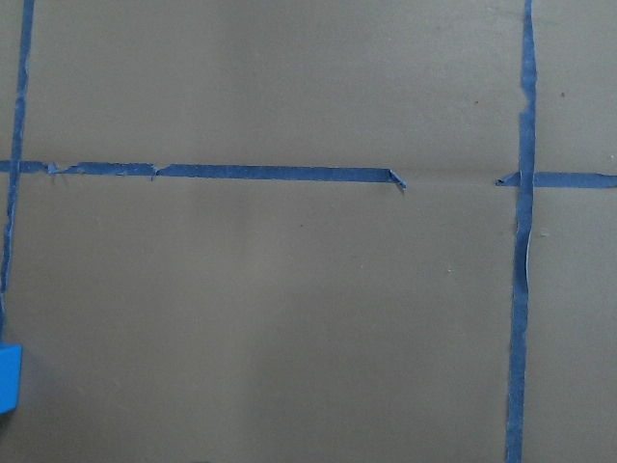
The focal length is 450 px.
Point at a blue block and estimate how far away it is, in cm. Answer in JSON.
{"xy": [10, 352], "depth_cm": 34.5}
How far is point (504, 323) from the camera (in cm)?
29.5
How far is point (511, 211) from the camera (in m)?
0.298
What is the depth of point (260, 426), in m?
0.319
